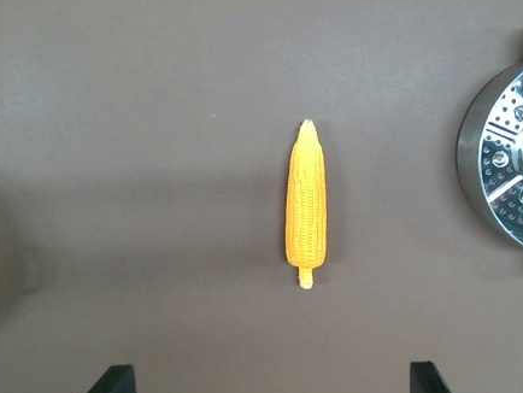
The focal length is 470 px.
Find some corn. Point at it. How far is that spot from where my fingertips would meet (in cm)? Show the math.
Where the fingertips would meet: pixel (274, 370), depth: about 16.4 cm
Corn: pixel (306, 207), depth: about 54.5 cm
Forward = object depth - fingertip depth = 54.5 - 16.4 = 38.1 cm
Right of the fingertips: about 1.2 cm
Down from the fingertips: about -5.1 cm
Total distance = sqrt(forward^2 + right^2 + down^2) = sqrt(38.1^2 + 1.2^2 + (-5.1)^2) = 38.5 cm
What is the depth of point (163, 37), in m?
0.554
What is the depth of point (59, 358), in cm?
62.5
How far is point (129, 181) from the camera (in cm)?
58.5
